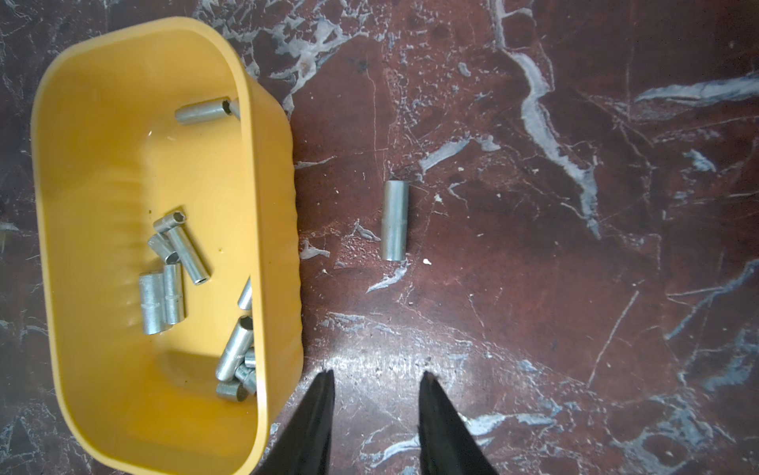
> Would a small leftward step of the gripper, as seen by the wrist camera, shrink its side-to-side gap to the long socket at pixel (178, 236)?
Yes.
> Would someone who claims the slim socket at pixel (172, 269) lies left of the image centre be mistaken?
No.
